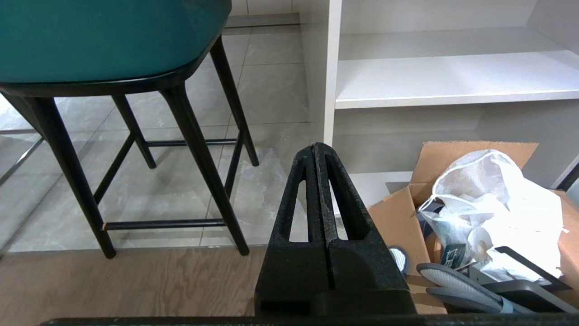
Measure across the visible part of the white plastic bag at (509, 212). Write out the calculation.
True size ≈ 17.8 cm
Endpoints: (473, 259), (533, 183)
Size in pixels = √((533 − 473)² + (259 − 183)²) = 97 px
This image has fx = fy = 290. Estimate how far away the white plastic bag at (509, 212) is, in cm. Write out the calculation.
Distance = focal length × true size ÷ size in pixels = 290 × 17.8 ÷ 97 = 53.2 cm
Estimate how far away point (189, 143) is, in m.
0.586
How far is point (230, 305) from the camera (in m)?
0.710
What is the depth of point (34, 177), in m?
1.067
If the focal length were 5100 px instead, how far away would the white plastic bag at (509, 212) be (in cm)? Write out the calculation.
Distance = focal length × true size ÷ size in pixels = 5100 × 17.8 ÷ 97 = 935.9 cm
